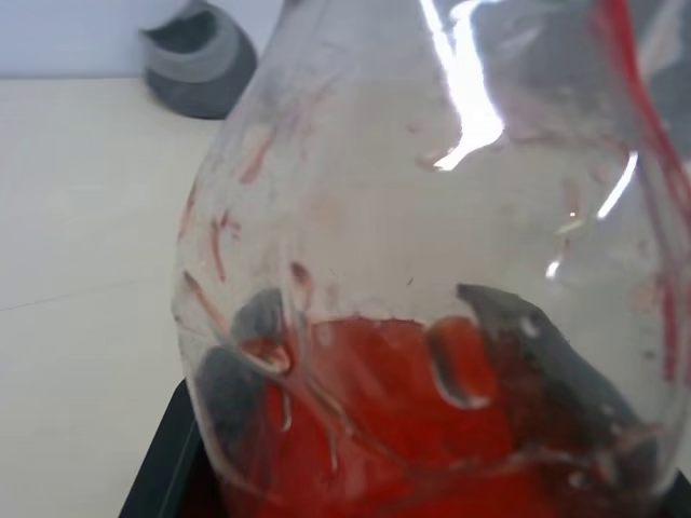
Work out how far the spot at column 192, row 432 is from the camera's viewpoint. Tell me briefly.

Depth: 2.4 inches.

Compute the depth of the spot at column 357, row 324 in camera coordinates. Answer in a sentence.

The spot at column 357, row 324 sits about 5.2 inches away.

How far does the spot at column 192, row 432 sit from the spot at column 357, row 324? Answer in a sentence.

That's roughly 2.9 inches.

